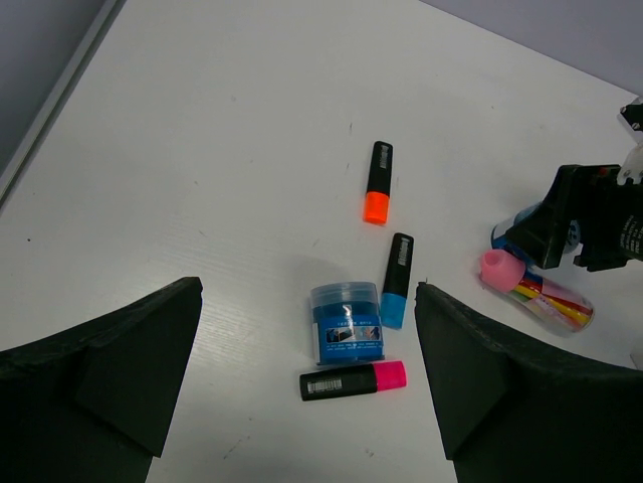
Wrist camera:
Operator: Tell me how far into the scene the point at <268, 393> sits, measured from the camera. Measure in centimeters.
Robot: 36.6 centimeters
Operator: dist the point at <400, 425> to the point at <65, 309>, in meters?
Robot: 0.330 meters
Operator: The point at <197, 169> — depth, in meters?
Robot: 0.415 meters
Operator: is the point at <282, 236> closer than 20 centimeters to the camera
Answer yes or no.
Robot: No
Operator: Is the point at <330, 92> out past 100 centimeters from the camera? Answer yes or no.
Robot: No
